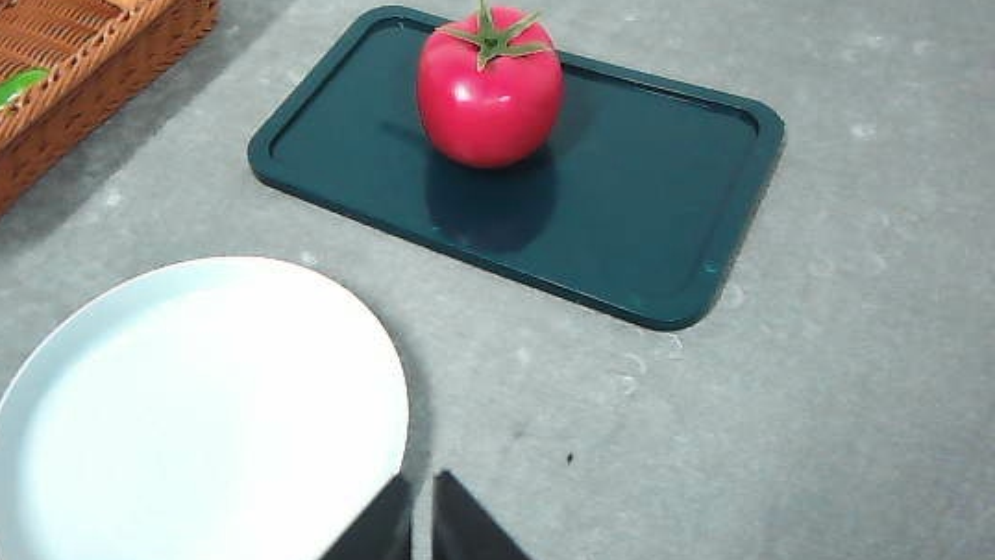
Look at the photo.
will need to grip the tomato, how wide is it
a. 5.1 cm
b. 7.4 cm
b. 7.4 cm

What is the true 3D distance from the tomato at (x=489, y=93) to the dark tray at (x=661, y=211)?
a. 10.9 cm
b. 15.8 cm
a. 10.9 cm

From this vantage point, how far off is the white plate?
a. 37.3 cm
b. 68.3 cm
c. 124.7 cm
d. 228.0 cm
a. 37.3 cm

